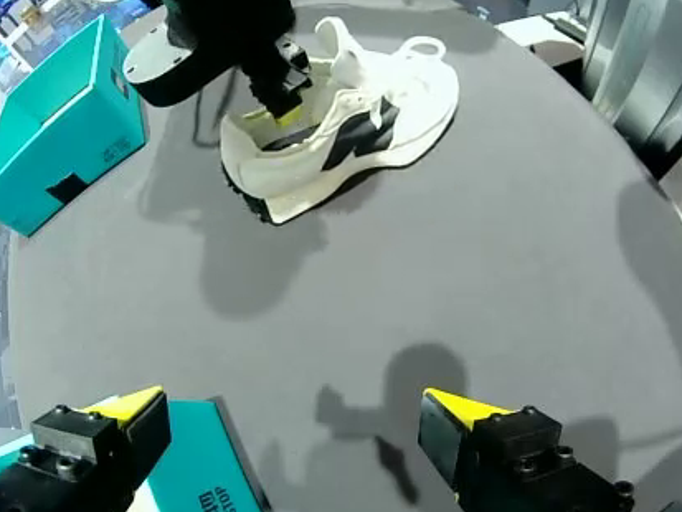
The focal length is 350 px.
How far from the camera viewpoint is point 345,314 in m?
0.32

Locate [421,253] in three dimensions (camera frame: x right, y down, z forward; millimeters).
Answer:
(79, -3, 337)

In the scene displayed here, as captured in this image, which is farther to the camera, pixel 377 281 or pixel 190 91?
pixel 377 281

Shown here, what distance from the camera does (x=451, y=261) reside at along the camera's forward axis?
330 mm

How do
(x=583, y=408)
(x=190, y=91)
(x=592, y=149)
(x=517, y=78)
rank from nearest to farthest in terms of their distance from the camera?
1. (x=190, y=91)
2. (x=583, y=408)
3. (x=592, y=149)
4. (x=517, y=78)

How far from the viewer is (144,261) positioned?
0.38 m

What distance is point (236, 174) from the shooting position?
0.31 meters

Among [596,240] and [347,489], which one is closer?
[347,489]

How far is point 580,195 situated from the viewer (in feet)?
1.10

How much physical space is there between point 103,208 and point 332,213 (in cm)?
34.6

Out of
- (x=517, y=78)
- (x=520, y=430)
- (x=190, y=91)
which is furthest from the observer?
(x=517, y=78)

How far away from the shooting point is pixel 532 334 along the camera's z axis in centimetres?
29.1

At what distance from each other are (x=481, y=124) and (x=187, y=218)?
379mm

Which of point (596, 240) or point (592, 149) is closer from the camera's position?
point (596, 240)

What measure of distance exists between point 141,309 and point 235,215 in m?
0.16

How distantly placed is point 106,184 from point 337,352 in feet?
1.42

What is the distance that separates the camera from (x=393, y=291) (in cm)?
32.7

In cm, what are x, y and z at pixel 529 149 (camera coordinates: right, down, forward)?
(23.0, -12.9, 36.6)

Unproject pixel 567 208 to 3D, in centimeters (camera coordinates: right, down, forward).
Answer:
(25.6, -5.5, 33.3)

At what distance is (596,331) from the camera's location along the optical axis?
0.918ft

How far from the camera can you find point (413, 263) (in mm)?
335

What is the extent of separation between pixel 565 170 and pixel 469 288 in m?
0.20

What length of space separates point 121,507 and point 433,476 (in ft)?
0.91
